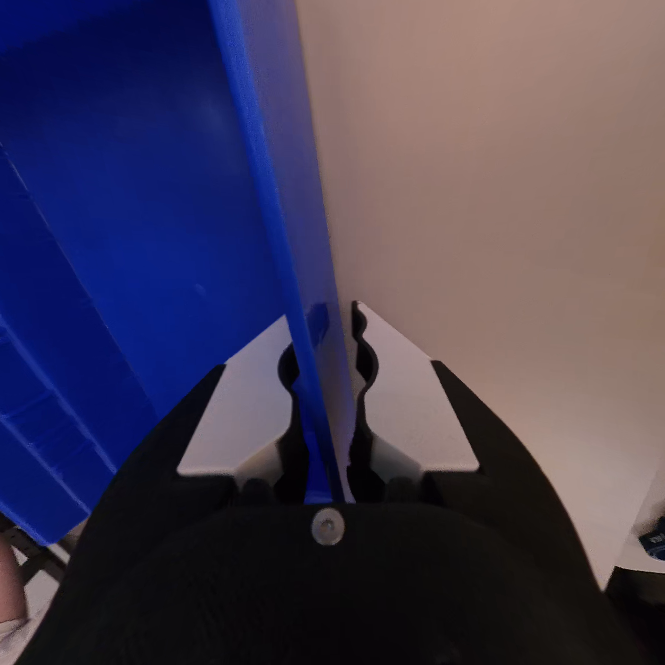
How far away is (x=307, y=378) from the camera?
88 millimetres

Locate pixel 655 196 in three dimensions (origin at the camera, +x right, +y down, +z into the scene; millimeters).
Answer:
(143, -60, 123)

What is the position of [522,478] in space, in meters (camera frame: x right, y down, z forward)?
(0.042, 0.032, 0.061)

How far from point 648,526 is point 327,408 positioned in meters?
0.368

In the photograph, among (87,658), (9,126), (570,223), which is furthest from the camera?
(9,126)

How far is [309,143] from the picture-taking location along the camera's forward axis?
11.1 cm

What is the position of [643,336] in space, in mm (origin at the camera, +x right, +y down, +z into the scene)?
(169, 2, 152)

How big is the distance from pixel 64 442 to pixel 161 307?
0.113 m

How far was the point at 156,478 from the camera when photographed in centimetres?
6.2

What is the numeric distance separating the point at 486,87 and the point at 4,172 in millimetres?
262

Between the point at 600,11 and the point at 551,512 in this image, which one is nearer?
the point at 551,512

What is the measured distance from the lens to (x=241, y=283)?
0.176 m

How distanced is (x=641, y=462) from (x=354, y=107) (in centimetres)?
28.4

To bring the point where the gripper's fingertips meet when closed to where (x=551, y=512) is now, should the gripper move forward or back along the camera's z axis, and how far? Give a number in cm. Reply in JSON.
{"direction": "back", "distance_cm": 9.7}

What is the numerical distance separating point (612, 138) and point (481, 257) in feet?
0.212

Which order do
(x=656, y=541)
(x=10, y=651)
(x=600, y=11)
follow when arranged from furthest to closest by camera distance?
(x=10, y=651) > (x=656, y=541) > (x=600, y=11)

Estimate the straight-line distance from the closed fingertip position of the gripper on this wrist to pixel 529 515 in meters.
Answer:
0.117

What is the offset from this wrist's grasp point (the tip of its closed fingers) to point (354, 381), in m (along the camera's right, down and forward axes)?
(0.017, 0.048, 0.041)

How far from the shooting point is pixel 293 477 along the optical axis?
0.179 metres

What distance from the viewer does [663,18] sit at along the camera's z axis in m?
0.100

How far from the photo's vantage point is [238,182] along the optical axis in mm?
148

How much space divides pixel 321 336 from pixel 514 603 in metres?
0.076

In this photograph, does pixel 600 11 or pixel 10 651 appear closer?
pixel 600 11

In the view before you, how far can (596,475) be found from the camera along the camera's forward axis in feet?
0.662

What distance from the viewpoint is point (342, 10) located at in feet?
0.372

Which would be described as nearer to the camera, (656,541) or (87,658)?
(87,658)

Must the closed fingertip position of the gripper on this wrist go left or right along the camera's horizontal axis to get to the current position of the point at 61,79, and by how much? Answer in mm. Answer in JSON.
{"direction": "left", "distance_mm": 135}
